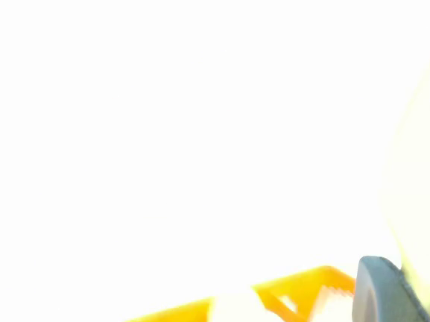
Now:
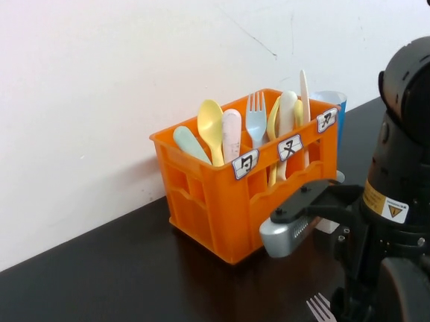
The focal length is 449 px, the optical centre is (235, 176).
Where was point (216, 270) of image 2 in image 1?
out of view
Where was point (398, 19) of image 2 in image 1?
out of view
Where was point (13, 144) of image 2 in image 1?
out of view
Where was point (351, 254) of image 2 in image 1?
out of view
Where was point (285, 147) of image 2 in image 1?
out of view
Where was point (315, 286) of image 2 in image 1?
out of view
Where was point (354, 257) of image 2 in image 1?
out of view
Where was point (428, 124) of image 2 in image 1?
out of view
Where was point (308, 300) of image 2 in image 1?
out of view
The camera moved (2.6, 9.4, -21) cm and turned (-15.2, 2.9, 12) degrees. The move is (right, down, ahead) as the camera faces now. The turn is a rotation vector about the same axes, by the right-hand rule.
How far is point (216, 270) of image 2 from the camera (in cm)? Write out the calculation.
In image 1: out of view, so can't triangulate
Depth by eye: about 52.3 cm
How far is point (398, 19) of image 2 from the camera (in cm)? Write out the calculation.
In image 1: out of view, so can't triangulate
Depth by eye: about 90.4 cm
